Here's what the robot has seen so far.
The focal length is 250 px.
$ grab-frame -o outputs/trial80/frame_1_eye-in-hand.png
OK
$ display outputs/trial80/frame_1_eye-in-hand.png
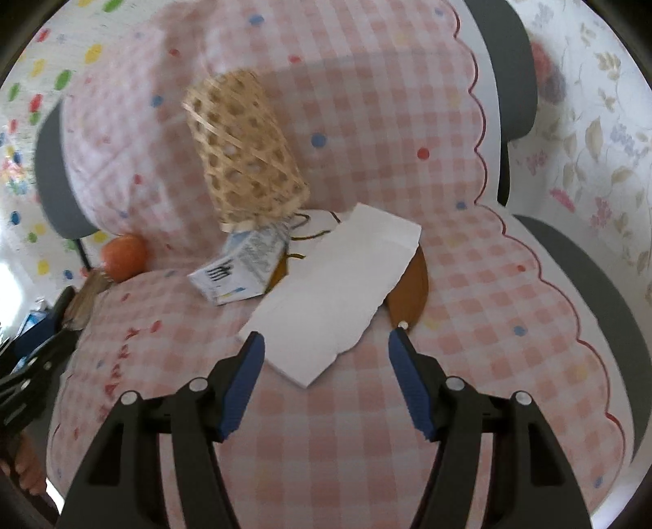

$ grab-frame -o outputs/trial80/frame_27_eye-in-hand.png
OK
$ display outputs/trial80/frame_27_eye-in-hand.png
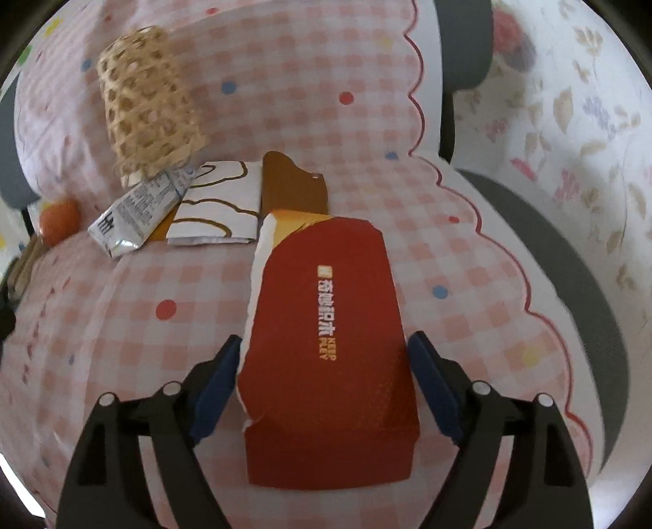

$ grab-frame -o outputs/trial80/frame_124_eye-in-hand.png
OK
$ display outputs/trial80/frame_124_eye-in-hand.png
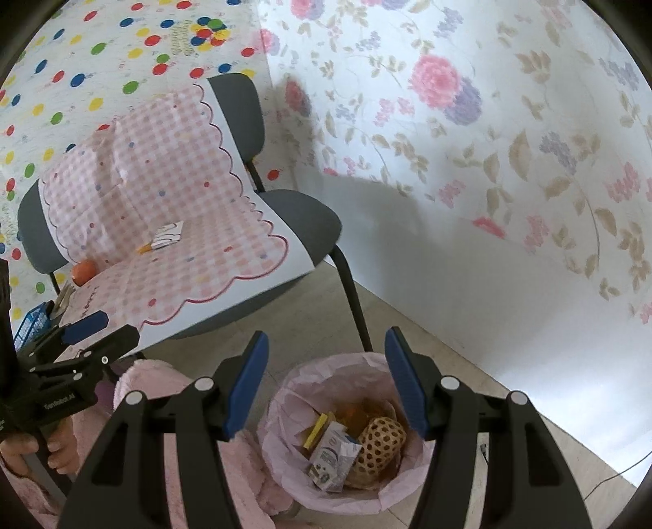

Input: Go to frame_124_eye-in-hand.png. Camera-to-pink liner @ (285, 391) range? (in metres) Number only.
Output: 0.372
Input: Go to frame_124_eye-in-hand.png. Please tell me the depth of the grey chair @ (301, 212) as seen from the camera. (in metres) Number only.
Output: 0.417
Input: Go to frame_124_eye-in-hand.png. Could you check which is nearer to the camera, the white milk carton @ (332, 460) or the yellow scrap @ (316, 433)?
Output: white milk carton
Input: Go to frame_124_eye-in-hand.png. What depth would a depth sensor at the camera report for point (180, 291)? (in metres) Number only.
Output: 0.311
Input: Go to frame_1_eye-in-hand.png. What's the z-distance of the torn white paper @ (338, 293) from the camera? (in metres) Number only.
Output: 0.187
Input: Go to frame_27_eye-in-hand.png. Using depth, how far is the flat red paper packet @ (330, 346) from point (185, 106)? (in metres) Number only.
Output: 0.205
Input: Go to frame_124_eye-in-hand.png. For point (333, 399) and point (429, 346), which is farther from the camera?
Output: point (429, 346)
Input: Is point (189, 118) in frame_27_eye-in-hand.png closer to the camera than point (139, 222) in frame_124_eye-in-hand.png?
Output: yep
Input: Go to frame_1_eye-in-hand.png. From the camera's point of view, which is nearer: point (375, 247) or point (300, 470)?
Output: point (300, 470)
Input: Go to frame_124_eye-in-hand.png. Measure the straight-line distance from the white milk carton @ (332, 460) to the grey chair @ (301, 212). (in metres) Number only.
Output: 0.429
